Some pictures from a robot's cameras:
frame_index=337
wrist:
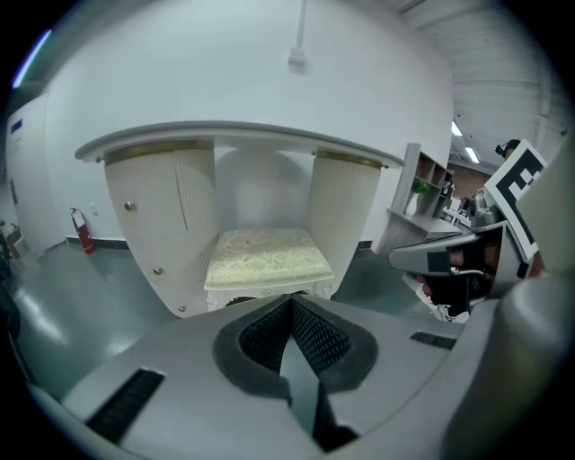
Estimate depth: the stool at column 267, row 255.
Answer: Depth: 386 millimetres.
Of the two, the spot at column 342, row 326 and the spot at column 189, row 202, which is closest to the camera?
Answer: That would be the spot at column 342, row 326.
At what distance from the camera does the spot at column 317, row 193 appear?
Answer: Around 529 millimetres.
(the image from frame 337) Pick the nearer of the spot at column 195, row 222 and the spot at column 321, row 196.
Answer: Pretty sure it's the spot at column 195, row 222.
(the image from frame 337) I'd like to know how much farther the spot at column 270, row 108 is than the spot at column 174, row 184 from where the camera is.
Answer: Looks like 331 millimetres.
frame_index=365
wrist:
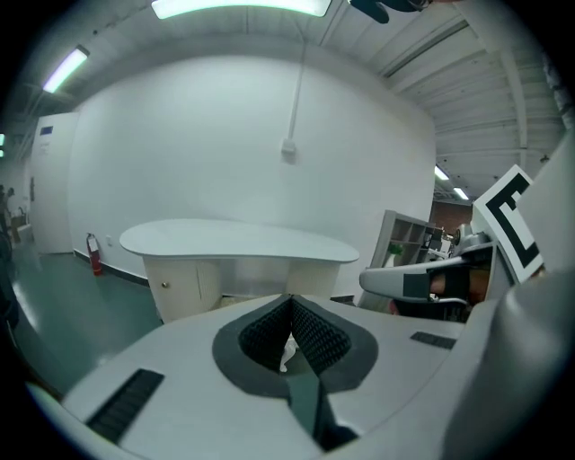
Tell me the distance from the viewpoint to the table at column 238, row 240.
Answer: Looks like 575 millimetres.
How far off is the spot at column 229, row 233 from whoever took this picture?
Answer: Looks like 663 millimetres.
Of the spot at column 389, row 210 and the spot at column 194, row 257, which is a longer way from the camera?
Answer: The spot at column 389, row 210 sits farther back.
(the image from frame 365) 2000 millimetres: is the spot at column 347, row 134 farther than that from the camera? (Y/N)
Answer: N
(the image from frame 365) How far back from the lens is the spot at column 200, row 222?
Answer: 773 millimetres.
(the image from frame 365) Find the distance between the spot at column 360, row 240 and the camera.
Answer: Around 1218 millimetres.
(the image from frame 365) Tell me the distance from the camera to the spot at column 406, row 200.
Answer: 1245 millimetres from the camera.
